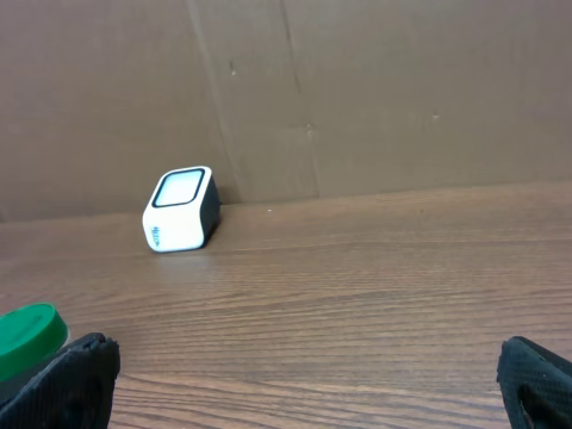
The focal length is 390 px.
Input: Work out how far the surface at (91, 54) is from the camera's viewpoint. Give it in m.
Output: approximately 0.668 metres
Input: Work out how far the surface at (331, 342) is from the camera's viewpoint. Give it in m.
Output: approximately 0.350 metres
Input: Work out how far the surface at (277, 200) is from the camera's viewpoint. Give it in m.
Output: approximately 0.686 metres
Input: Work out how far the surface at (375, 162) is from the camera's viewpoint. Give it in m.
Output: approximately 0.605 metres
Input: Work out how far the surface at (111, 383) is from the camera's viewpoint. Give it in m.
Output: approximately 0.097 metres
